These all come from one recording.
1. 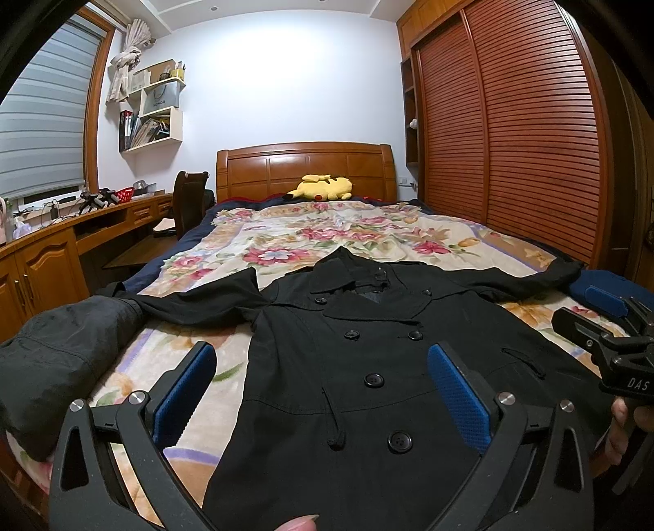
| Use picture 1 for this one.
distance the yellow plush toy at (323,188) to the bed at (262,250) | 3ft. |
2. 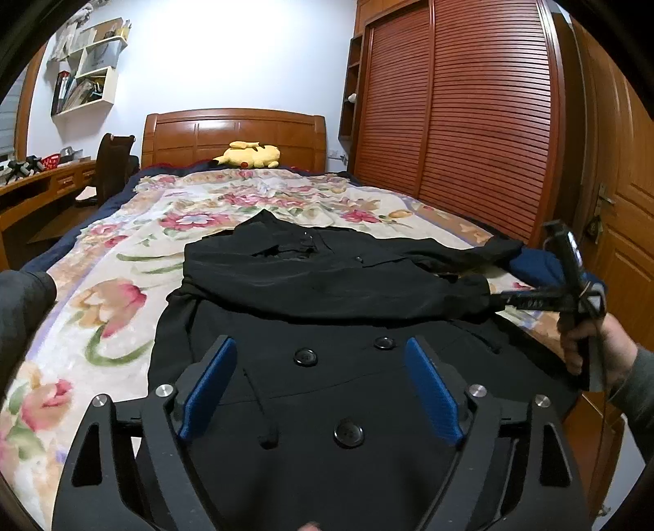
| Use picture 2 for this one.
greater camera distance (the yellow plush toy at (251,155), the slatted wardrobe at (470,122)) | The yellow plush toy. |
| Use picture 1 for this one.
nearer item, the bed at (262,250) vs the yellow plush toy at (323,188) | The bed. |
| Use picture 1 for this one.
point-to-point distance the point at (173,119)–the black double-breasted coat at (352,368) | 7ft. |
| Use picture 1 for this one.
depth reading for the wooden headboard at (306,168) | 6ft. |
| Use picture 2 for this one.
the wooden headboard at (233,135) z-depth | 5ft. |
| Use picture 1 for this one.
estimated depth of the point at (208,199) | 5ft. |
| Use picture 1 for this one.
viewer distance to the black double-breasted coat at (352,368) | 1ft. |
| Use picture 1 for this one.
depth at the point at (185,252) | 3ft. |
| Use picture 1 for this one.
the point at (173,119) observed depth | 5ft. |
